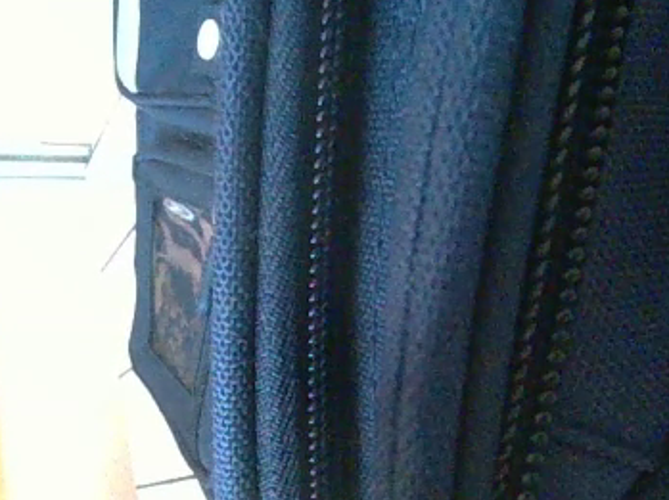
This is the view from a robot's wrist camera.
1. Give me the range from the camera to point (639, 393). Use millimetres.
70 millimetres
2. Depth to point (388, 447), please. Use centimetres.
6.1 centimetres
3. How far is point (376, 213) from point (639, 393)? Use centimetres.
3.1 centimetres
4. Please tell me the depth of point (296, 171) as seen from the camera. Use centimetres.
7.8 centimetres
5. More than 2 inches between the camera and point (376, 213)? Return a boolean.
True
